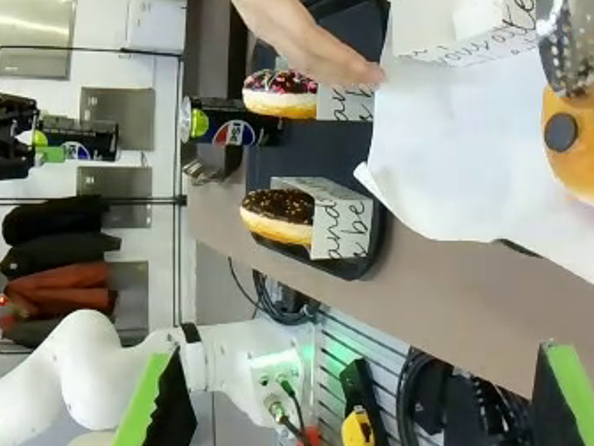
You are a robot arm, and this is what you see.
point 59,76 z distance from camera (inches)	135.7
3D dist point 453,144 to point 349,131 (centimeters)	18.9
